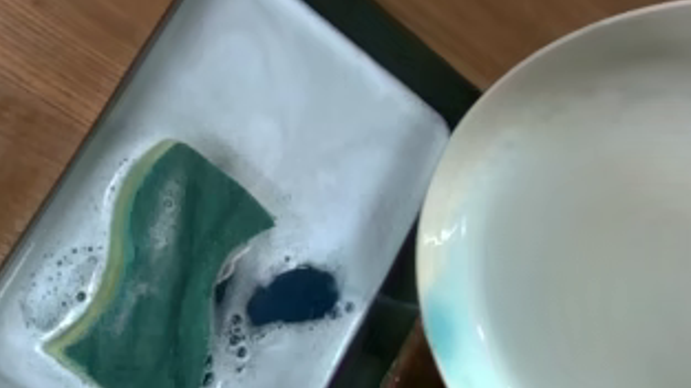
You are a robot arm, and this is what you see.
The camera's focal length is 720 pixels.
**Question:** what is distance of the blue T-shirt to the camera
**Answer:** I can't tell, because I don't see any blue T-shirt.

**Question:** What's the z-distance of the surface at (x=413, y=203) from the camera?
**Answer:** About 411 mm

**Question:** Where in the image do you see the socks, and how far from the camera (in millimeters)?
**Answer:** I can't tell, because I don't see any socks.

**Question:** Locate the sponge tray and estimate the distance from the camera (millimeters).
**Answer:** (x=290, y=93), 375 mm

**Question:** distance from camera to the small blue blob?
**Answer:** About 372 mm

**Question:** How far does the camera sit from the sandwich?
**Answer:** I can't find the sandwich in this picture.

